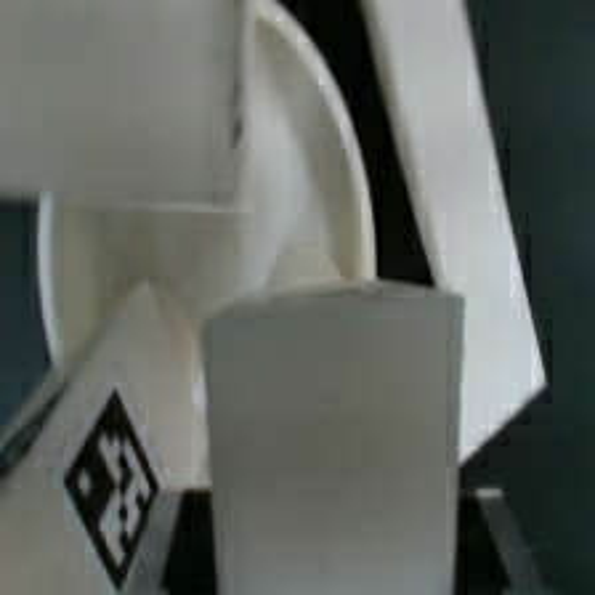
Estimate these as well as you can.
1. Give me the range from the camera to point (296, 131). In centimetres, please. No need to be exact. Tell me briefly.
The camera is separated from point (296, 131) by 14cm.
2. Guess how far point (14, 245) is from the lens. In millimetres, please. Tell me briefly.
Seen from the camera, point (14, 245) lies at a depth of 150mm.
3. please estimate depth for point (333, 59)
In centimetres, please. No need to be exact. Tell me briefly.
The estimated depth of point (333, 59) from the camera is 14cm.
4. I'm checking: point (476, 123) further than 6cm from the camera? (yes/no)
Yes.
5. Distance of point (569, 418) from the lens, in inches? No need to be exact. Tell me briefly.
Point (569, 418) lies at roughly 6in from the camera.
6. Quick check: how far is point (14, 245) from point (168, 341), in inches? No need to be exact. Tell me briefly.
The Euclidean distance from point (14, 245) to point (168, 341) measures 2in.
